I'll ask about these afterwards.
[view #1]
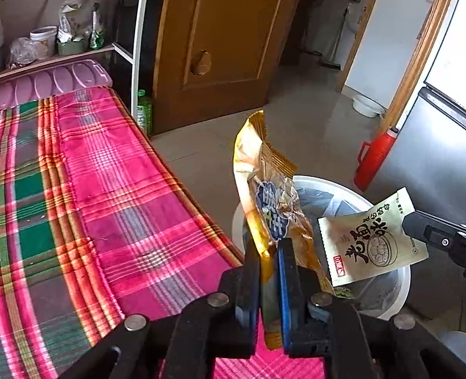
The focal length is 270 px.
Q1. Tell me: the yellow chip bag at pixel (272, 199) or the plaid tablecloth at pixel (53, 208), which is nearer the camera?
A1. yellow chip bag

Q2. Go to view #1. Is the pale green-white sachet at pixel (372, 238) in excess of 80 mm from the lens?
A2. yep

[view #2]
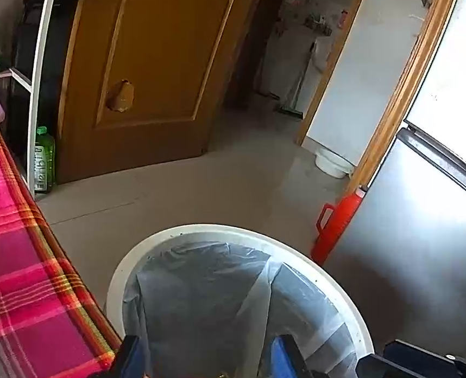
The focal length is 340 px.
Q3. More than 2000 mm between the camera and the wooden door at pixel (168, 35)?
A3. nope

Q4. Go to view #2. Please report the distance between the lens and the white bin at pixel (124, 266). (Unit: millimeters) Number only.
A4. 254

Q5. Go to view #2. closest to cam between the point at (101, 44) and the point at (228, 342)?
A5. point at (228, 342)

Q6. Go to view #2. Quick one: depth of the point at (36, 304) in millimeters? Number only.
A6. 152

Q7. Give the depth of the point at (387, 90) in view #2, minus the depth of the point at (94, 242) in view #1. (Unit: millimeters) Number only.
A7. 1869

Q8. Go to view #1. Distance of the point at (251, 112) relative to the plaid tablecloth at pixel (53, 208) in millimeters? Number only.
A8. 1464

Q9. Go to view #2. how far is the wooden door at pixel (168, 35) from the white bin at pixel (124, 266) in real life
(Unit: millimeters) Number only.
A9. 1107

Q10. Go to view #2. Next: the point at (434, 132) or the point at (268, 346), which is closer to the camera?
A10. point at (268, 346)

